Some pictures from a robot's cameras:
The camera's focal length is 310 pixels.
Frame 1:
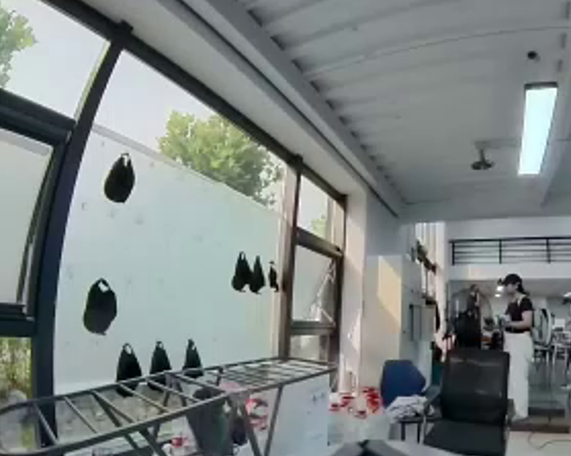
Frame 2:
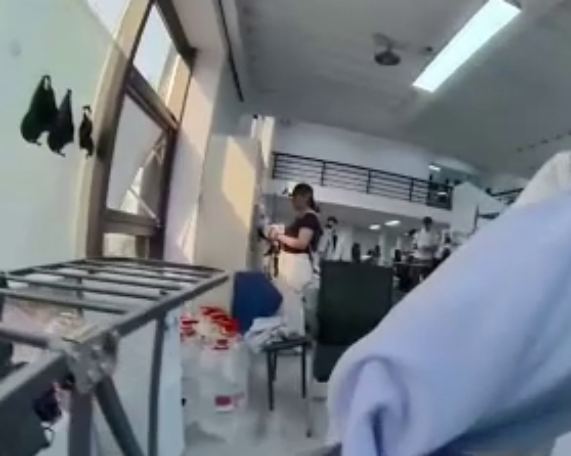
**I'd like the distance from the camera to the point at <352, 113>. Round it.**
3.7m

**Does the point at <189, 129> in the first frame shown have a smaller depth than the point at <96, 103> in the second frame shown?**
No

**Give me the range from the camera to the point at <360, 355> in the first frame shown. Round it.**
2.8m

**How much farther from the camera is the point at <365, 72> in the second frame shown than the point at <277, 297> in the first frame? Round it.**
0.6m

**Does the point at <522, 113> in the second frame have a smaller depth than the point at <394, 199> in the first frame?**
Yes

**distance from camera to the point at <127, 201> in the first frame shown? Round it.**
1.6m

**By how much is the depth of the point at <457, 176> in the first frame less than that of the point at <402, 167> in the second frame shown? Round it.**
1.8m

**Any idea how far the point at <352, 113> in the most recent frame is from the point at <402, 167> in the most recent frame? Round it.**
1.8m

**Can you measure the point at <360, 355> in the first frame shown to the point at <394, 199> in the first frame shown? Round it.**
2.1m

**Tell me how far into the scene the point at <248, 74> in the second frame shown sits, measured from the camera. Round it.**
3.4m

